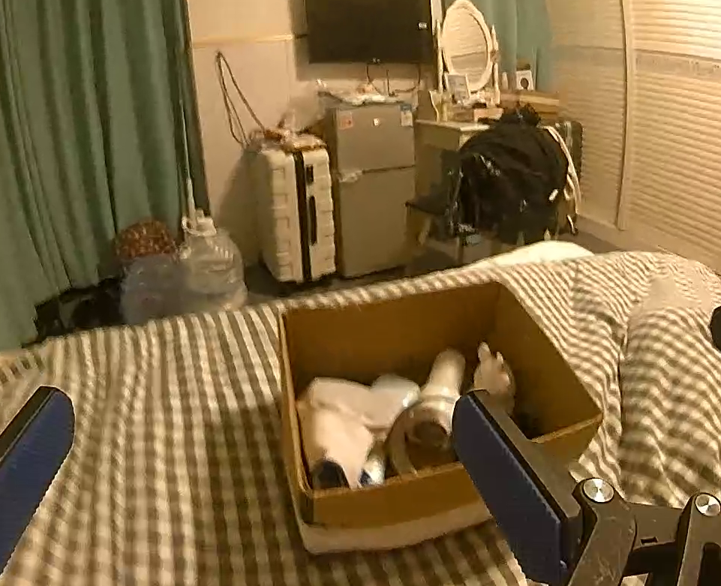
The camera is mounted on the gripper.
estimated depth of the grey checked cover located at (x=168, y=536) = 0.3 m
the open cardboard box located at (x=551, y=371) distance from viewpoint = 0.4 m
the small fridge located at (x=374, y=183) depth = 2.0 m
